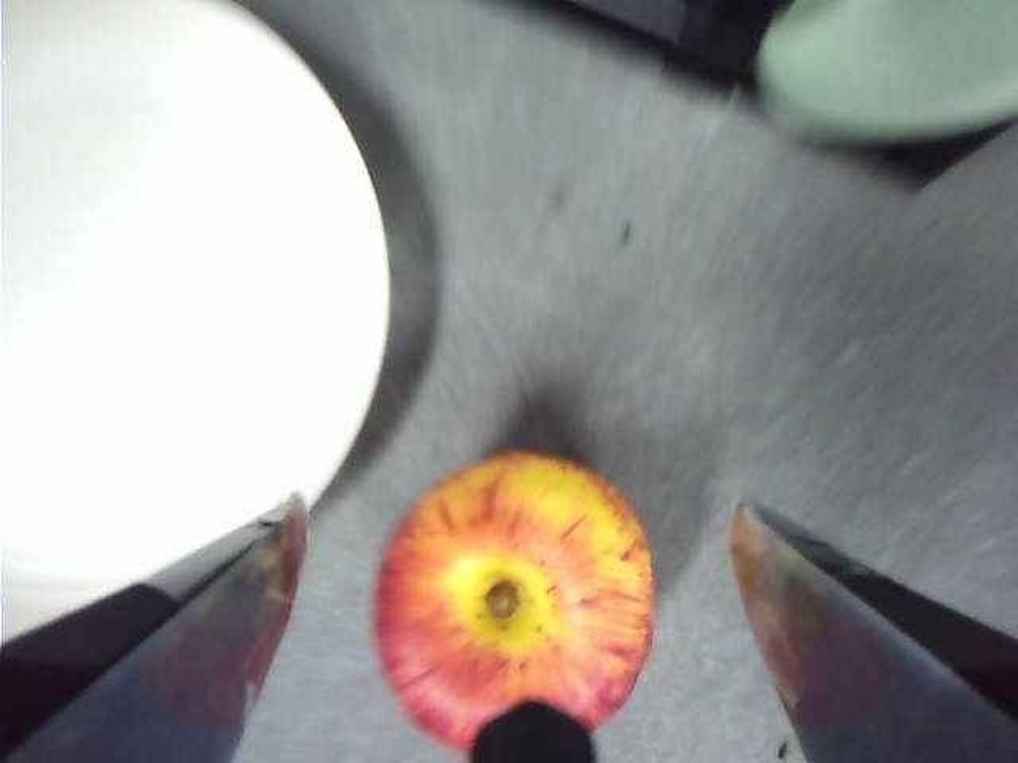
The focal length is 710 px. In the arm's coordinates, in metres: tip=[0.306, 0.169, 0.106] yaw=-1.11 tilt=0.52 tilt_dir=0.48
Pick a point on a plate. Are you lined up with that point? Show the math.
Plate: at (196, 269)
Where the gripper would land: (521, 513)
Offset right in the picture ≈ -0.103 m
Offset up in the picture ≈ 0.072 m
Picture right, in the arm's axes = (cos(yaw), sin(yaw)) = (cos(-1.11), sin(-1.11)) = (0.445, -0.896)
Picture up, in the arm's axes = (-sin(yaw), cos(yaw)) = (0.896, 0.445)
Move = offset right * picture right + offset up * picture up = -0.103 * (0.445, -0.896) + 0.072 * (0.896, 0.445) = (0.019, 0.124) m
Target = tip + move = (0.306, 0.169) + (0.019, 0.124) = (0.325, 0.293) m
Length of the move = sqrt(0.019^2 + 0.124^2) = 0.125 m
Lined up (within 0.02 m)? 0.125 >= 0.02, so no
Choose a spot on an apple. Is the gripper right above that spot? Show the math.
Apple: at (514, 596)
Where the gripper would land: (521, 513)
Offset right in the picture ≈ -0.001 m
Offset up in the picture ≈ -0.018 m
Picture right, in the arm's axes = (cos(yaw), sin(yaw)) = (cos(-1.11), sin(-1.11)) = (0.445, -0.896)
Picture up, in the arm's axes = (-sin(yaw), cos(yaw)) = (0.896, 0.445)
Move = offset right * picture right + offset up * picture up = -0.001 * (0.445, -0.896) + (-0.018) * (0.896, 0.445) = (-0.017, -0.007) m
Target = tip + move = (0.306, 0.169) + (-0.017, -0.007) = (0.289, 0.162) m
Length of the move = sqrt((-0.017)^2 + (-0.007)^2) = 0.018 m
Lined up (within 0.02 m)? 0.018 < 0.02, so yes
